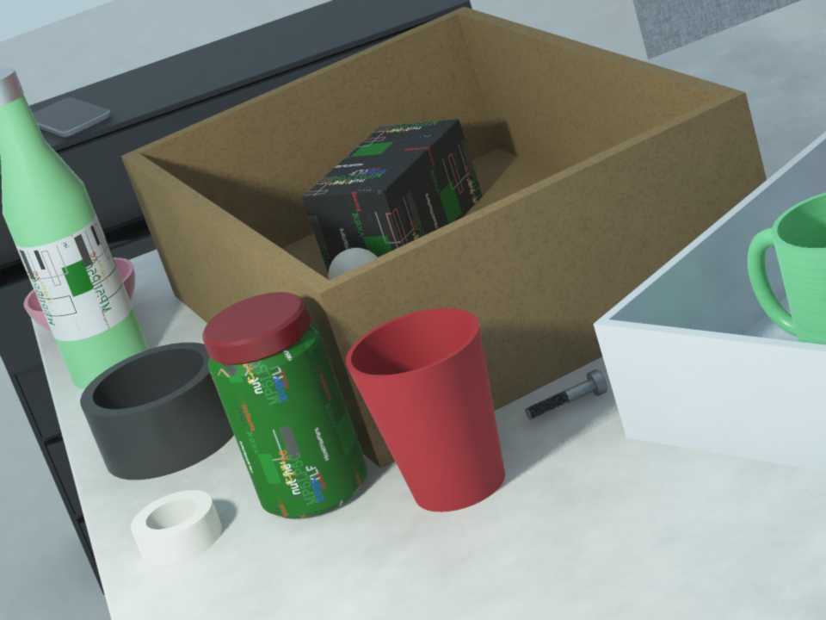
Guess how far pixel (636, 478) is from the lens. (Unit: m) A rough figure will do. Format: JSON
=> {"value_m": 1.1}
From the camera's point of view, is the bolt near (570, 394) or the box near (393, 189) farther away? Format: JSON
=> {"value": "box"}
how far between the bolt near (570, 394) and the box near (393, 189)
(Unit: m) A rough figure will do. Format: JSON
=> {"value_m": 0.3}
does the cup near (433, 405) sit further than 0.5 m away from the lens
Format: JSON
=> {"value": true}
